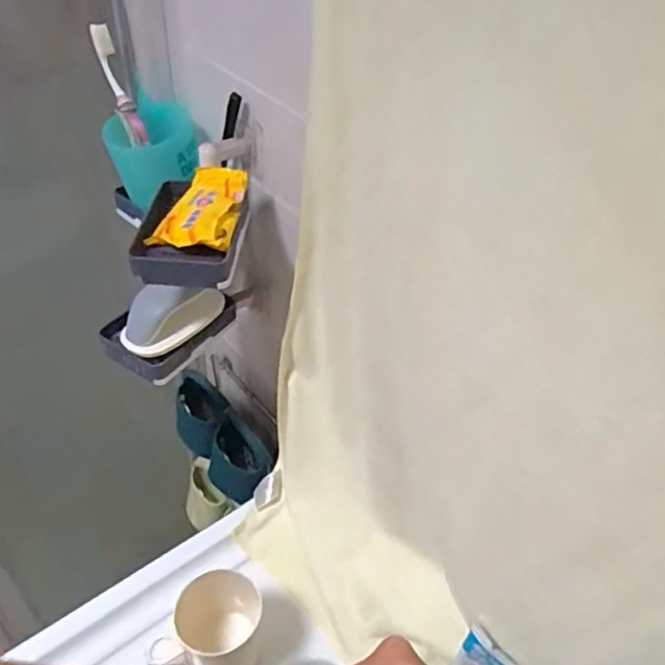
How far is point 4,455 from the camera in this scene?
1.193m

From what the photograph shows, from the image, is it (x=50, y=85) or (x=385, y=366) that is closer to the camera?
(x=385, y=366)

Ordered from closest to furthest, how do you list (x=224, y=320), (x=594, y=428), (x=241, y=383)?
(x=594, y=428) < (x=224, y=320) < (x=241, y=383)

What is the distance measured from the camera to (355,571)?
68.1 centimetres

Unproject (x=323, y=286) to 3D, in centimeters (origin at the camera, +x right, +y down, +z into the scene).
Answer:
(-0.8, -4.3, 57.5)

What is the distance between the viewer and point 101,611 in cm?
66.1

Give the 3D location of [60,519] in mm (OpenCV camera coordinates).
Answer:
(-564, 389, 1311)

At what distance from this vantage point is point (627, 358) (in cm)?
28.8

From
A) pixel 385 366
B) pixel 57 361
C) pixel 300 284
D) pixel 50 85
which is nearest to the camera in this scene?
pixel 385 366

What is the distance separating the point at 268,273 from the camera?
747 millimetres

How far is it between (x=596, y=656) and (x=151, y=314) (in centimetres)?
46.7

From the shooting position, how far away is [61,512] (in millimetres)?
1304

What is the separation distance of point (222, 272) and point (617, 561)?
367 mm

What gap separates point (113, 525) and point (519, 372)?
1.236m

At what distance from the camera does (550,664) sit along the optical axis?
1.503 ft

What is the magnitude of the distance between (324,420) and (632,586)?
0.360 metres

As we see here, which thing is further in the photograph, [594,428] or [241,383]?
[241,383]

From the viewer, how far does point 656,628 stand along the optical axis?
13.60 inches

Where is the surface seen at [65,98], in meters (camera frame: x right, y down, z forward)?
(-0.347, -0.305, 0.813)

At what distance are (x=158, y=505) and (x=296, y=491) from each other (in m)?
0.791

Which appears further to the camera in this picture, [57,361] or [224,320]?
[57,361]

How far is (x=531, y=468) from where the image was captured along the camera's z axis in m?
0.375

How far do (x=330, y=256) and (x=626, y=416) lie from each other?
0.299 meters
